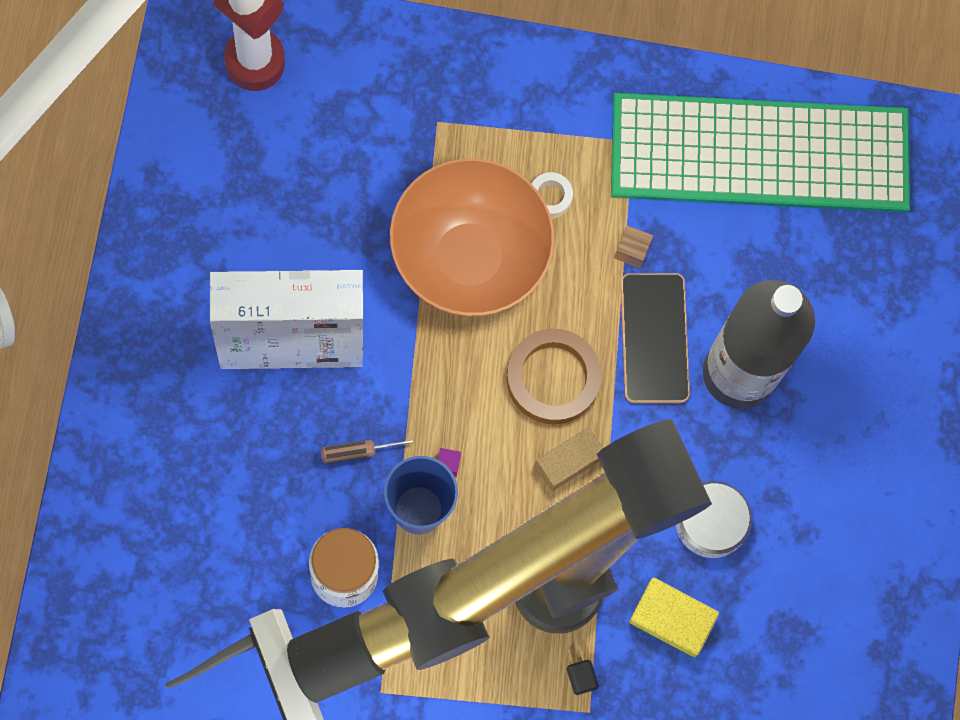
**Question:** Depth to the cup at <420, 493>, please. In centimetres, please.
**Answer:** 263

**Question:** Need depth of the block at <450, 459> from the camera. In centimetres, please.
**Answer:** 262

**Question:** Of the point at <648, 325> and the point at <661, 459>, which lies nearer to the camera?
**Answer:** point at <661, 459>

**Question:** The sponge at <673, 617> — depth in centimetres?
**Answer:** 259

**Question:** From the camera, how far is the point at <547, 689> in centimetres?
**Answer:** 259

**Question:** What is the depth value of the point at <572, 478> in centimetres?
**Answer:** 265

